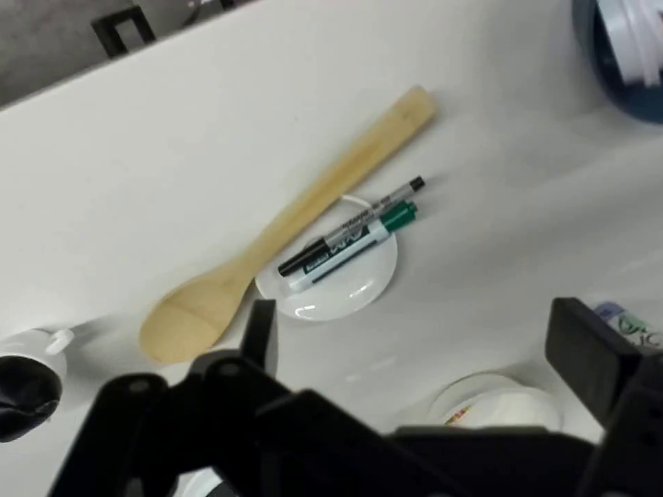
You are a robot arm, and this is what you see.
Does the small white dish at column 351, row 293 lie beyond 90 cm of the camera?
No.
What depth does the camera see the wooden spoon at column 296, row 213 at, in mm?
378 mm.
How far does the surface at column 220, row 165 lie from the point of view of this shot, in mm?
381 mm.
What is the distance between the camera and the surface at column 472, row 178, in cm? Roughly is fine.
43 cm.
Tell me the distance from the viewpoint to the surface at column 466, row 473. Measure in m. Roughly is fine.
0.08 m.
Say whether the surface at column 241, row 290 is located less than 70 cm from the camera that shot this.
Yes.
